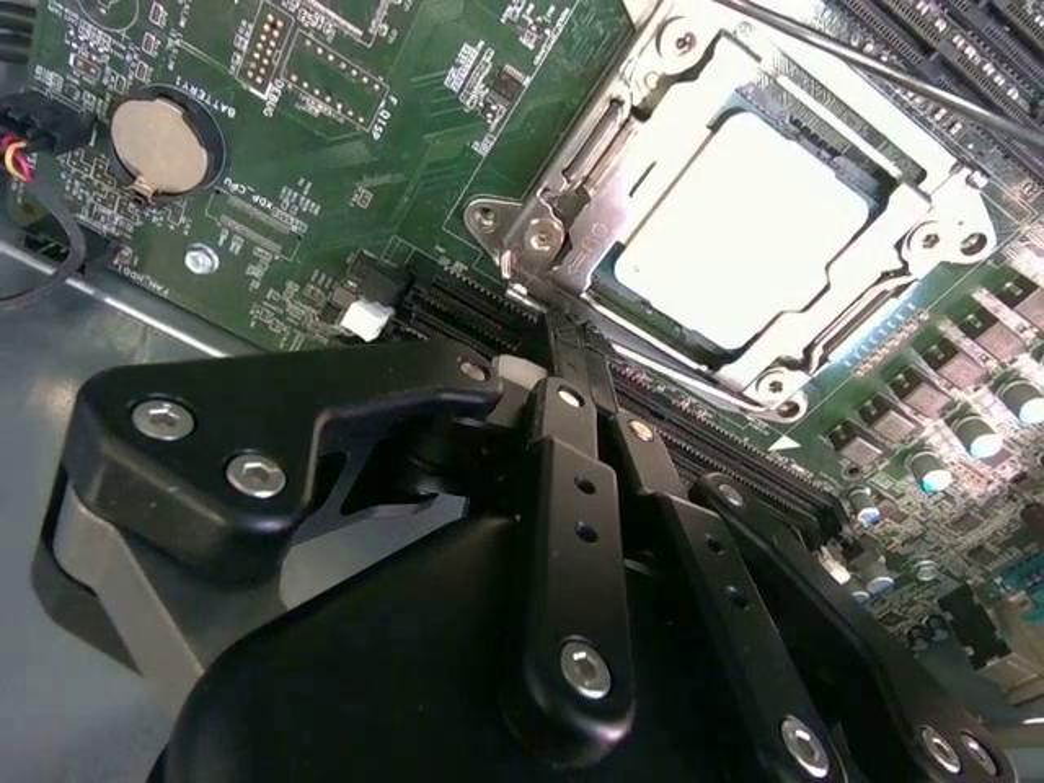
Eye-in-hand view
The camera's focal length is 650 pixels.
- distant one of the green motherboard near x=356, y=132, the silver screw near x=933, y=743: the green motherboard
